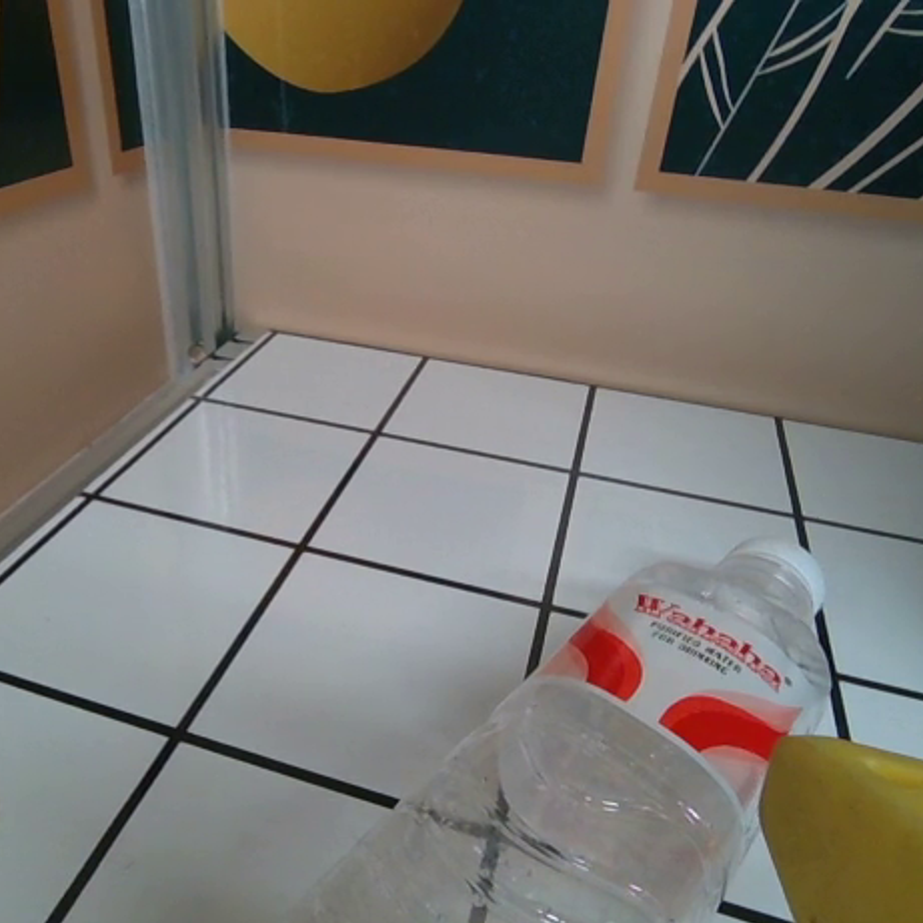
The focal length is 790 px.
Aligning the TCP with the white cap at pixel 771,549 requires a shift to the right.
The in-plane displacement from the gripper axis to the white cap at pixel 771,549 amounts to 13 centimetres to the right and 6 centimetres down.
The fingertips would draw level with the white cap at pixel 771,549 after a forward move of 15 centimetres.
